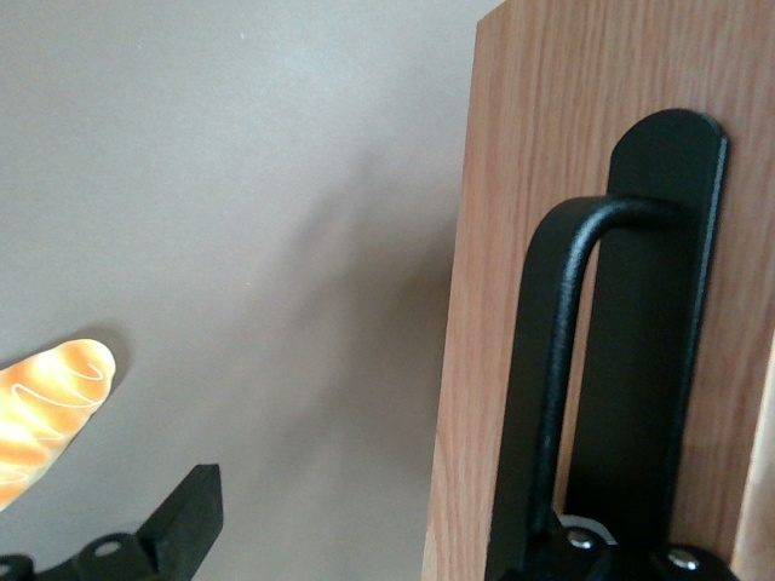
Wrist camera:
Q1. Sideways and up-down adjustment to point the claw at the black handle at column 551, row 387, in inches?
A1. right 1.8; up 1.7

